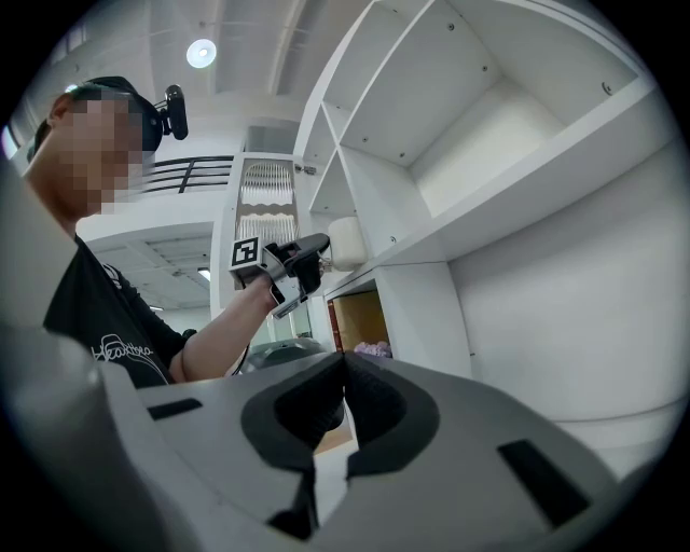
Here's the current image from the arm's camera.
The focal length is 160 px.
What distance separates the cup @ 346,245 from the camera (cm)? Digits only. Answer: 30.3
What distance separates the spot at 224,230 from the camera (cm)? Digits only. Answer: 43.3
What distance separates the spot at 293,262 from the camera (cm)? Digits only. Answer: 29.5
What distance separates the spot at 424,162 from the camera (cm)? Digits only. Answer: 38.5
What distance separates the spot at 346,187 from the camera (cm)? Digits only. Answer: 48.9
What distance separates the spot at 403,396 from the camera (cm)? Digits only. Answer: 5.6
